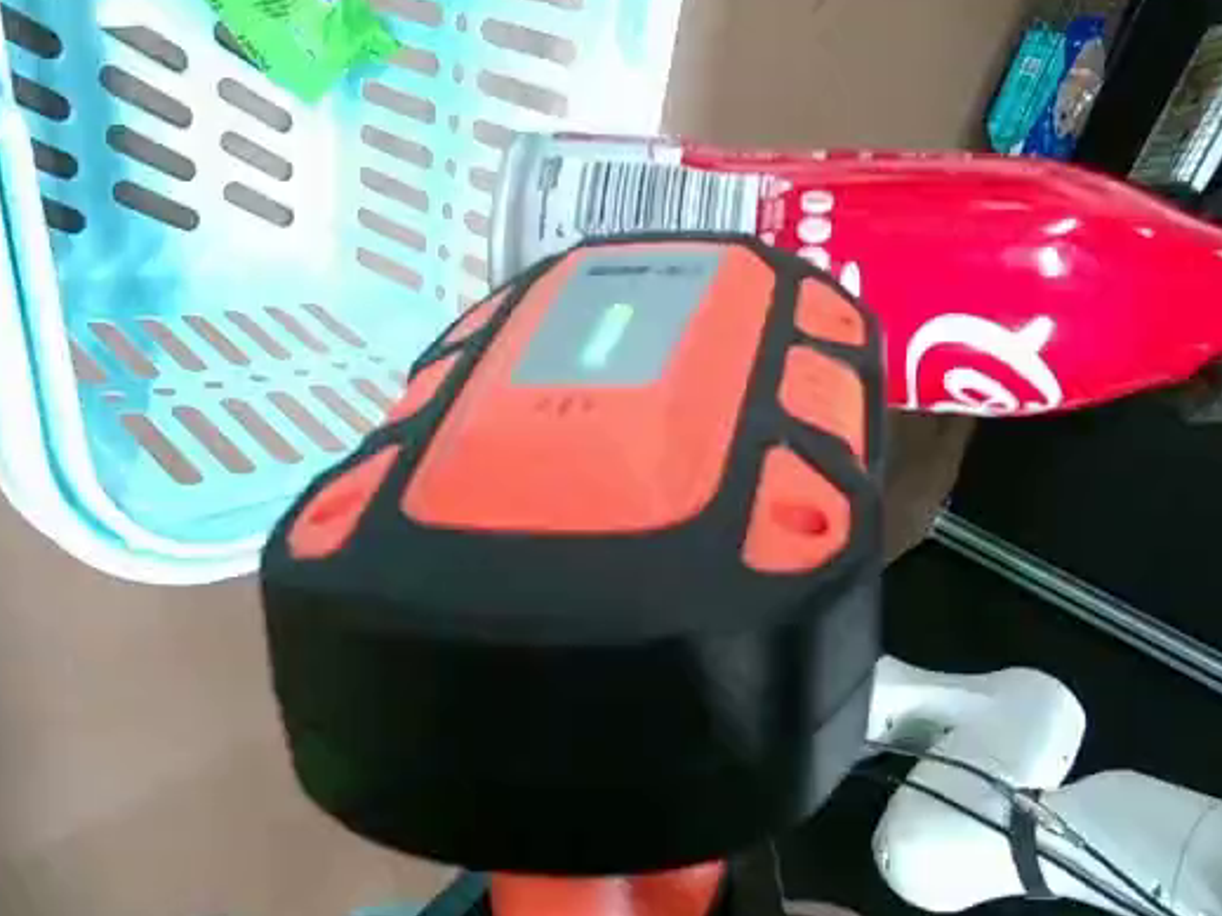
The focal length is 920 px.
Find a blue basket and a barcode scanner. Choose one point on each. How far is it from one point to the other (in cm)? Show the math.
Blue basket: pixel (201, 267), depth ≈ 41.8 cm
Barcode scanner: pixel (573, 608), depth ≈ 7.2 cm
Offset in the image plane ≈ 25.6 cm
Depth offset = 41.8 − 7.2 = 34.6 cm
Straight-line distance = √(offset in the image plane² + depth offset²) = √(25.6² + 34.6²) = 43.0 cm
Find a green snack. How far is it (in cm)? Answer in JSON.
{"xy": [307, 31], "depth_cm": 36.6}
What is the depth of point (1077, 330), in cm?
17.9
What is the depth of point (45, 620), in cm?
45.0
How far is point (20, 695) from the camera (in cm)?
45.8
